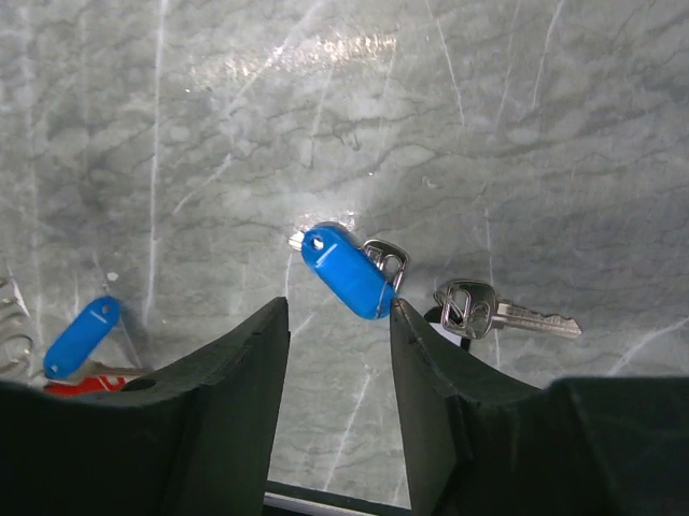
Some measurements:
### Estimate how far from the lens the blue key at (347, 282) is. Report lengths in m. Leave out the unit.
0.18

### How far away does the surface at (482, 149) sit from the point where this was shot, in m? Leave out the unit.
0.15

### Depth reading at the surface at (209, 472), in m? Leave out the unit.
0.07

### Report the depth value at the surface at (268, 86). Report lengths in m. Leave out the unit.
0.17

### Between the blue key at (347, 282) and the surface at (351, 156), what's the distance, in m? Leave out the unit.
0.05

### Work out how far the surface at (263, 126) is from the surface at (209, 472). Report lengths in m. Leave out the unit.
0.14

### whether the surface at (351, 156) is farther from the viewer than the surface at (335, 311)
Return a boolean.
false

